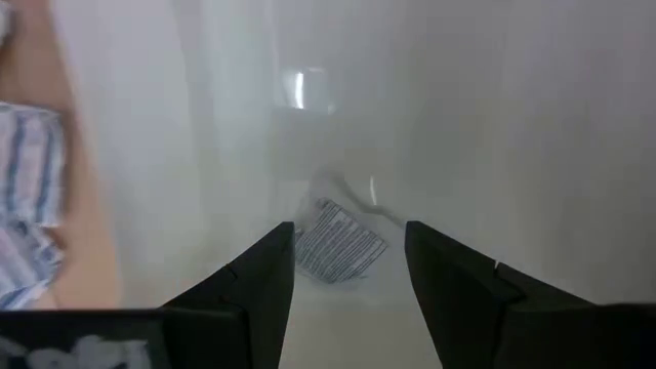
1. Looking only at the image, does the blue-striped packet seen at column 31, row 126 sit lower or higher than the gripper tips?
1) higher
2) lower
1)
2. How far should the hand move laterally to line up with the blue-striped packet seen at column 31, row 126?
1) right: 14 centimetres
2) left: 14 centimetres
2)
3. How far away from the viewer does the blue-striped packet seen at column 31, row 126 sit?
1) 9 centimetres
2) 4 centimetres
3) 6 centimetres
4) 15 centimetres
4)
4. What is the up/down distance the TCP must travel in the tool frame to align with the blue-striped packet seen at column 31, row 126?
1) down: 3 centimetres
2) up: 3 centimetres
2)
